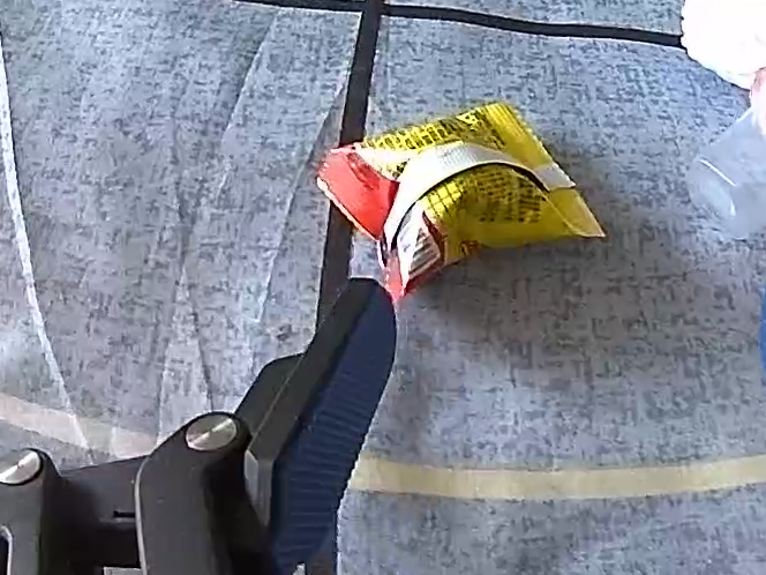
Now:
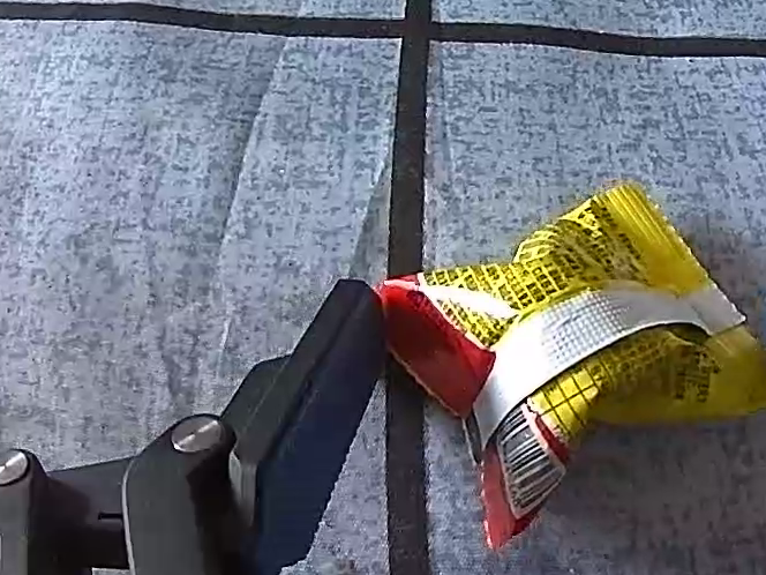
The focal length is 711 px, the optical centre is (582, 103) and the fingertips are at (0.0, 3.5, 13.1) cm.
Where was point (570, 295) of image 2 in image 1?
[449, 142]
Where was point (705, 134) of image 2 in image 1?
[572, 85]
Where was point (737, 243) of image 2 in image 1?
[585, 153]
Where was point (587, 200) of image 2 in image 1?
[473, 110]
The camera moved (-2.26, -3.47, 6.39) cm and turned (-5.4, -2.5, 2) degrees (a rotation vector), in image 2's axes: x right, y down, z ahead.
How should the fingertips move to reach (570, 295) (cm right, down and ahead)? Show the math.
Same point in image 1: (449, 142)
Lens distortion: small
With the camera's turn undone = (449, 142) rotated by (5.4, 2.5, -2) degrees = (481, 79)
Disparity in y = 79 - 295 = -216 px
Pixels from centre = 79 - 103 = -24 px
Depth = (focal length * move down - pixels from centre * move ahead) / disparity = (711 * (-3.47) - (-24) * 6.39) / (-216) = (-2467.17 - (-153.36)) / (-216) = -2313.81 / (-216) = 10.7 cm
Right of the camera = (x - centre x) * depth / focal length = (570 - 582) * 10.7 / 711 = -0.2 cm
Down from the camera = (y - centre y) * depth / focal length = (295 - 103) * 10.7 / 711 = 2.9 cm
Offset = (right, down, depth) - fingertips = (-0.2, 2.9, 10.7) - (0.0, 3.5, 13.1) = (-0.2, -0.6, -2.4) cm
Is that point where the fingertips would close? maybe
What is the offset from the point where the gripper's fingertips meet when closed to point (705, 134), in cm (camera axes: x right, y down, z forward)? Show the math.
Same point in image 1: (572, 85)
Lens distortion: small
With the camera's turn undone = (572, 85) rotated by (5.4, 2.5, -2) degrees = (601, 17)
Disparity in y = 17 - 134 = -117 px
Pixels from centre = 17 - 103 = -86 px
Depth = (focal length * move down - pixels from centre * move ahead) / disparity = (711 * (-3.47) - (-86) * 6.39) / (-117) = (-2467.17 - (-549.54)) / (-117) = -1917.63 / (-117) = 16.4 cm
Right of the camera = (x - centre x) * depth / focal length = (705 - 582) * 16.4 / 711 = 2.8 cm
Down from the camera = (y - centre y) * depth / focal length = (134 - 103) * 16.4 / 711 = 0.7 cm
Offset = (right, down, depth) - fingertips = (2.8, 0.7, 16.4) - (0.0, 3.5, 13.1) = (2.8, -2.8, 3.3) cm
Is that point where the fingertips would close? no
